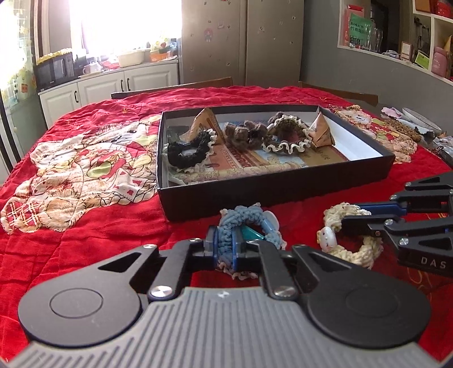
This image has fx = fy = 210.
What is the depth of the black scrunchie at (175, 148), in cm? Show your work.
Physical span ≈ 5.1 cm
Edge pixels: (168, 159), (208, 144)
Span in the image = sqrt((208 - 168)^2 + (159 - 144)^2) = 43 px
Distance from the camera = focal length * physical span / span in the image = 210 * 5.1 / 43 = 24.9 cm
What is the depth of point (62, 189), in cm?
22.7
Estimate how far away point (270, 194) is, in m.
0.205
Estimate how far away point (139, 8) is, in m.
1.447
